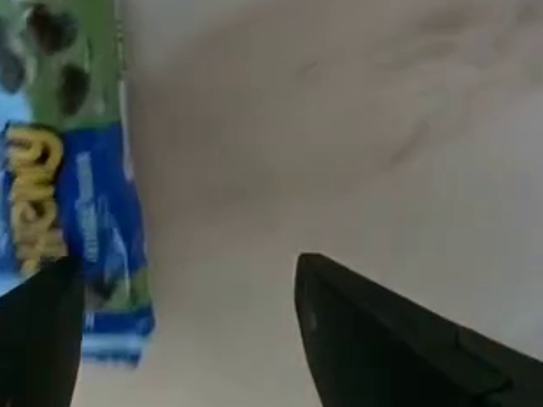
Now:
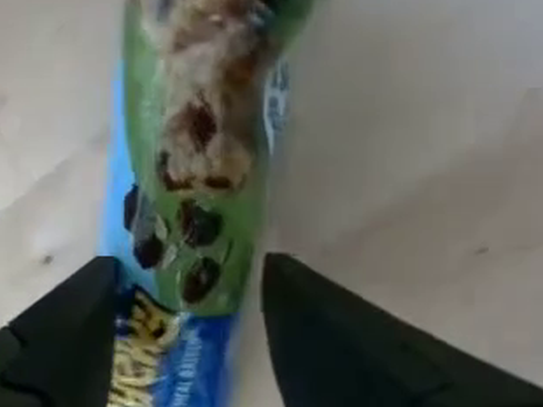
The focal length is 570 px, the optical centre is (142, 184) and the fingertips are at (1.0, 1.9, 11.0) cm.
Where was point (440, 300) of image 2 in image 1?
[272, 116]
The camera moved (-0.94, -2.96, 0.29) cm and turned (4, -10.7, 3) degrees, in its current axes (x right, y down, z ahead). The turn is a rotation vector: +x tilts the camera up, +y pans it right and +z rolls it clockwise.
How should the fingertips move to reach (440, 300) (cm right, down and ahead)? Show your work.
In image 1: (272, 116)
Lens distortion: small
With the camera's turn undone = (272, 116) rotated by (-4, 10.7, -3) degrees = (386, 143)
Parallax in y = 143 − 300 = -157 px
Pixels from centre = 143 − 184 = -41 px
Depth = (focal length × move down − pixels from centre × move ahead) ÷ parallax = (570 × (-2.96) − (-41) × 0.29) ÷ (-157) = (-1687.2 − (-11.89)) ÷ (-157) = -1675.31 ÷ (-157) = 10.7 cm
Right of the camera = (x − centre x) × depth ÷ focal length = (440 − 142) × 10.7 ÷ 570 = 5.6 cm
Down from the camera = (y − centre y) × depth ÷ focal length = (300 − 184) × 10.7 ÷ 570 = 2.2 cm
Offset = (right, down, depth) − fingertips = (5.6, 2.2, 10.7) − (1.0, 1.9, 11.0) = (4.6, 0.3, -0.3) cm
Between the fingers? maybe
